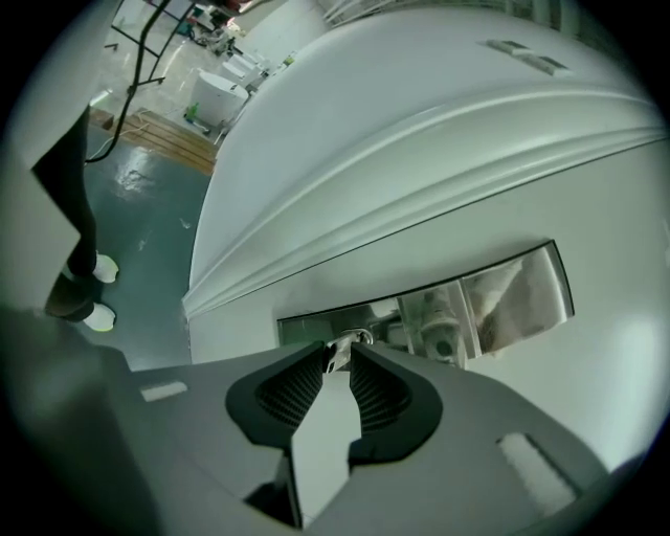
the spot at [276, 271] camera range	240 mm
the spot at [237, 191] camera range	414 mm
distance the spot at [400, 325] to the spot at [237, 191]	540 mm
the spot at [311, 271] distance to camera	201 mm
the spot at [276, 271] distance from the spot at [370, 297]	156 mm
the spot at [400, 325] z distance from camera	122 mm
